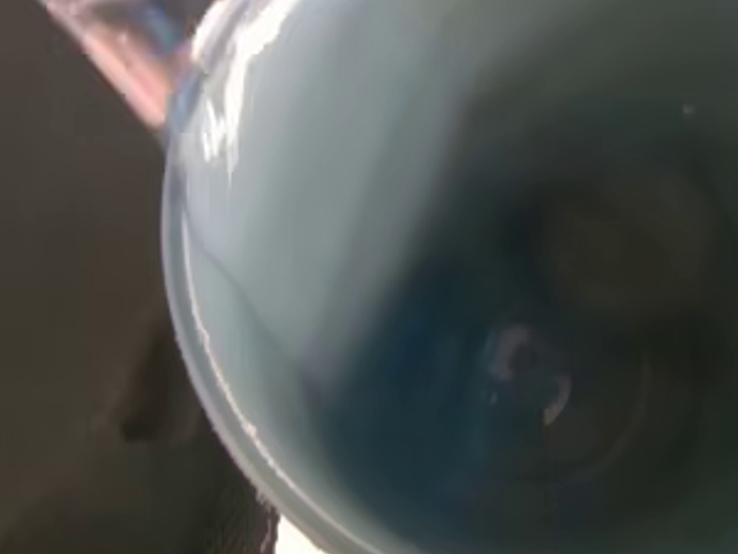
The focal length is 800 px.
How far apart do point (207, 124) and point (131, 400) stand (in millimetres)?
33

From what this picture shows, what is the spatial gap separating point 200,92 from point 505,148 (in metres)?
0.063

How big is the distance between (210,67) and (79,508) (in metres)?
0.042

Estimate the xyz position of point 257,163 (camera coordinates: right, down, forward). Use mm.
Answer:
(-11, -12, 84)

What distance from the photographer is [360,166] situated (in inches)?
4.15

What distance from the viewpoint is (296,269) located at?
0.098 metres

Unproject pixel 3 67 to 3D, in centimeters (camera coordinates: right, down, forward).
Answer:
(-10.3, -6.0, 24.0)

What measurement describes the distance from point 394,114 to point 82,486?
0.183ft

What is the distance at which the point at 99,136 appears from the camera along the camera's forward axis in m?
0.278

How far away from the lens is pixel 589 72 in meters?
0.104

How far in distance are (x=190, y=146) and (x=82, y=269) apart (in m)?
0.231

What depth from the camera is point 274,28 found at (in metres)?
0.077

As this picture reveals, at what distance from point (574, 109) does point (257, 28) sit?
0.180 feet

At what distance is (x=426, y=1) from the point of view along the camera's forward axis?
3.52 inches

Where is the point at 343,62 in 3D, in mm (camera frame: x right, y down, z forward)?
(-3, -24, 89)

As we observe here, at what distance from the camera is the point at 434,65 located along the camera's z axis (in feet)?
0.329

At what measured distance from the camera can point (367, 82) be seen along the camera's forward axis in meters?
0.095

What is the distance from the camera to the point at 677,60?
0.310 ft
